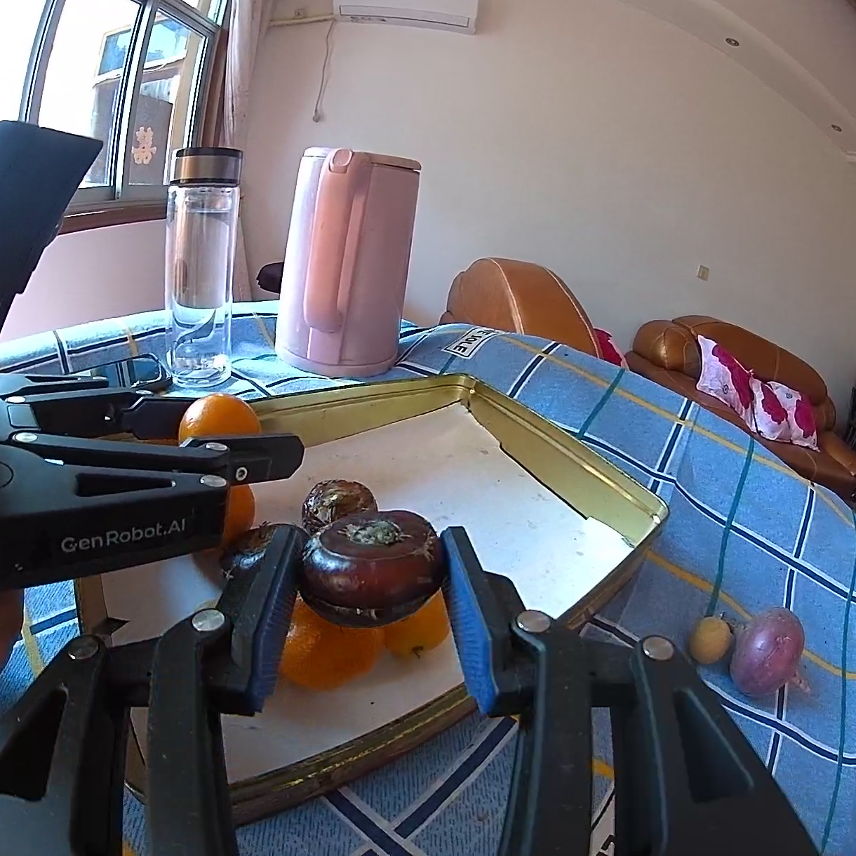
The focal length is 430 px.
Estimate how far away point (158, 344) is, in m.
0.413
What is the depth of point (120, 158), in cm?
123.5
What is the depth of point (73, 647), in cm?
6.1
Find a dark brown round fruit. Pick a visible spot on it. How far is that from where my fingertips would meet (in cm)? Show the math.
Where the fingertips would meet: pixel (370, 545), depth ≈ 12.9 cm
Dark brown round fruit: pixel (332, 499), depth ≈ 21.5 cm
Forward = object depth - fingertip depth = 21.5 - 12.9 = 8.6 cm
Right of the fingertips ≈ -1.8 cm
Down from the fingertips ≈ 0.0 cm
Distance = √(forward² + right² + down²) = √(8.6² + (-1.8)² + 0.0²) = 8.8 cm
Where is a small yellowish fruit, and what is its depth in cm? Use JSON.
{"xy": [710, 632], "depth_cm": 15.7}
